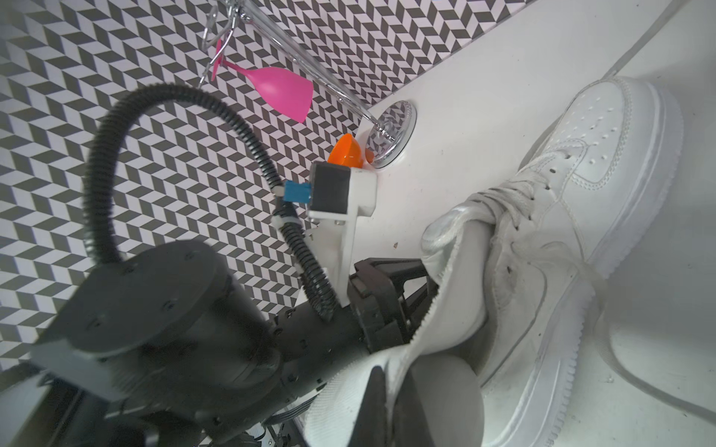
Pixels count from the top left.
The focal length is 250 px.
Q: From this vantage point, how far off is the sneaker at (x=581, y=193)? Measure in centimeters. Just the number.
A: 17.8
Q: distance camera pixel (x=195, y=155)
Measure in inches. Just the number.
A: 21.4
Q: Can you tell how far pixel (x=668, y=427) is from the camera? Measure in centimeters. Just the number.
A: 15.5
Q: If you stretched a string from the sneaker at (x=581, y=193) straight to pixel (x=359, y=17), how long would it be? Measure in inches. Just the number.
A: 21.6
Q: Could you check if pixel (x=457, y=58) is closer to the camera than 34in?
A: Yep.
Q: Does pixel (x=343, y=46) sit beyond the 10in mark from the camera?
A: Yep.
